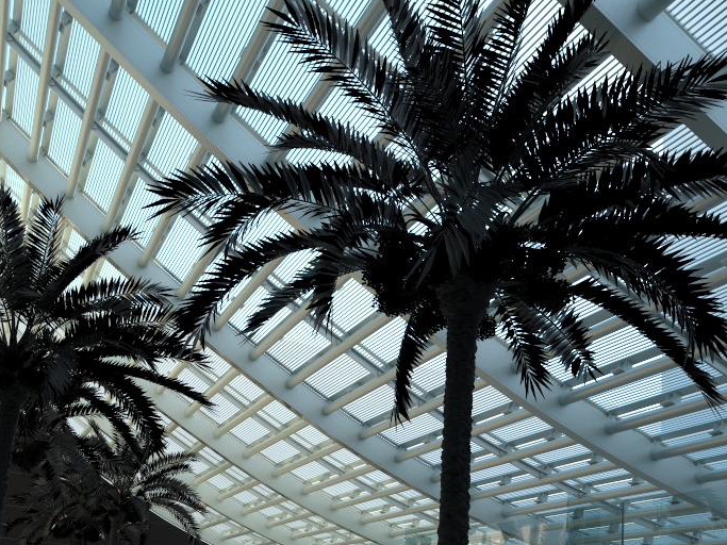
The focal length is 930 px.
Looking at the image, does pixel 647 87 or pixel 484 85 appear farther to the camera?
pixel 484 85

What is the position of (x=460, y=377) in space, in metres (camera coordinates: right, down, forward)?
(0.78, 0.84, 7.43)

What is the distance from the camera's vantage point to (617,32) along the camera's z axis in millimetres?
8590

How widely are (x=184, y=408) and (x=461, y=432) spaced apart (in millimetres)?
18219

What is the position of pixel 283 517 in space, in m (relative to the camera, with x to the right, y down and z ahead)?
(-2.59, 7.87, 29.17)

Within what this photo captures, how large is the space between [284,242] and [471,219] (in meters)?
2.50

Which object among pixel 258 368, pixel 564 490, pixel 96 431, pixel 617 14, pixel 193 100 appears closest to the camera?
pixel 617 14

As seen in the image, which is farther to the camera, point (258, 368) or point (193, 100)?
point (258, 368)

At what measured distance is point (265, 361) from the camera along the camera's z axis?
19.3m

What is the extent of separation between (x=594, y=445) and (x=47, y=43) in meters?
10.6

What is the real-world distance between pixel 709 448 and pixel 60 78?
40.2 feet

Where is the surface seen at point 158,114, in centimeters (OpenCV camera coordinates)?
(-320, -241, 1508)

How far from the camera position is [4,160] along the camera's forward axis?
61.5 ft

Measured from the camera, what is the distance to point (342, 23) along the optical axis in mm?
11428

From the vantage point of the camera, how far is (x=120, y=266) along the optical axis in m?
18.7

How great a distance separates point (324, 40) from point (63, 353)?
17.9 feet

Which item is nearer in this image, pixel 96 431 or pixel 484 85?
pixel 484 85

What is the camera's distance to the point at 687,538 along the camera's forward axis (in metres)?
6.30

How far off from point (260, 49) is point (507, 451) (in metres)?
9.02

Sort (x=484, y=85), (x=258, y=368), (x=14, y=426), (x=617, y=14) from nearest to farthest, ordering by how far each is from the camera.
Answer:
(x=484, y=85), (x=617, y=14), (x=14, y=426), (x=258, y=368)

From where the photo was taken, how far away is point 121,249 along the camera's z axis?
18871 mm

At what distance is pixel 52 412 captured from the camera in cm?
1362

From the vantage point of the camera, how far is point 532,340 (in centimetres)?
948
